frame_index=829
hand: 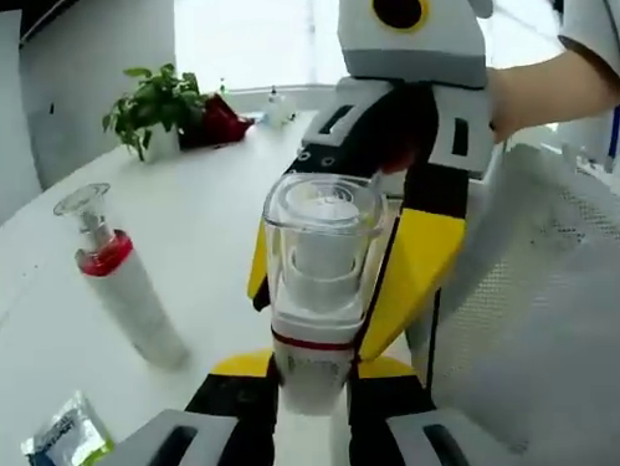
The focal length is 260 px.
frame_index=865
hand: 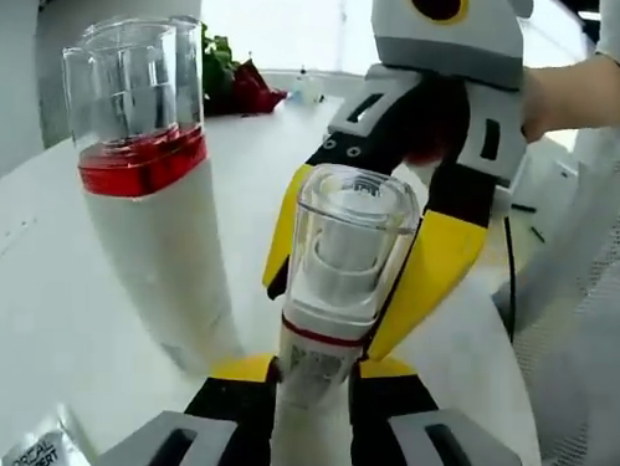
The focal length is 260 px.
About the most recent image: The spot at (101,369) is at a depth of 11 centimeters.
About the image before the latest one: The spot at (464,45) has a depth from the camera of 8 centimeters.
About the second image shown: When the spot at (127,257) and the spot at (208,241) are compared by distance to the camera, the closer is the spot at (127,257).
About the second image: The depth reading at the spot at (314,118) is 78 centimeters.
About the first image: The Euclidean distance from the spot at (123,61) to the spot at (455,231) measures 294 centimeters.
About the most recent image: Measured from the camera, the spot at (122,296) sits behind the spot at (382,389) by 9 centimeters.
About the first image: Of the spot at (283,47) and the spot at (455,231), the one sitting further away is the spot at (283,47).
